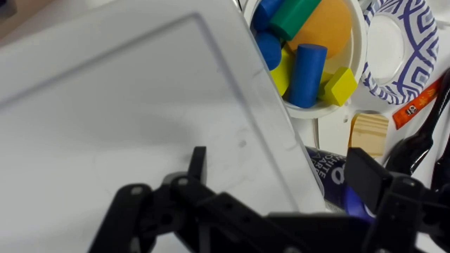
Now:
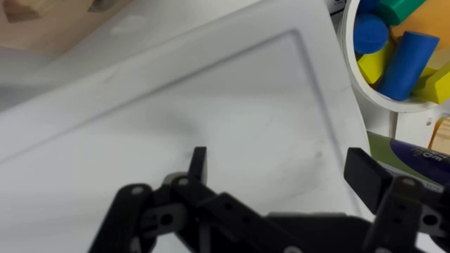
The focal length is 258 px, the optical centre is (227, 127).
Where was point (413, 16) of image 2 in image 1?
[302, 30]
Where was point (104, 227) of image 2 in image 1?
on the gripper
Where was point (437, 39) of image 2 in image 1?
[325, 48]
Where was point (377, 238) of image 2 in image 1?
on the gripper
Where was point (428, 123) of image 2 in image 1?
[345, 120]
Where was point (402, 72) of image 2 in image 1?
[303, 81]
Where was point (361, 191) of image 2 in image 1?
on the gripper
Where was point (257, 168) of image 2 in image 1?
hidden
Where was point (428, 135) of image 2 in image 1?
[347, 132]
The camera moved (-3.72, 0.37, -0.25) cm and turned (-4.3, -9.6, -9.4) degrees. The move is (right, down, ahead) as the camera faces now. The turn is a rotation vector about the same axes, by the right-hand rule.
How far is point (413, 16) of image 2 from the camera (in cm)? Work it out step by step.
Match in image 1: (302, 30)
Lens distortion: small
Without the rotation = (302, 30) rotated by (4.3, 9.6, 9.4) degrees = (374, 18)
Disparity in x = 374 - 413 = -39 px
Pixels from centre = 374 - 227 = 147 px
Depth = (focal length * move right - pixels from centre * move ahead) / disparity = (258 * (-3.72) - 147 * (-0.25)) / (-39) = (-959.76 - (-36.75)) / (-39) = -923.01 / (-39) = 23.7 cm
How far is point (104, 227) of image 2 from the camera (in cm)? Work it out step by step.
Match in image 1: it moves with the camera, so can't triangulate
Depth by eye: about 8.8 cm
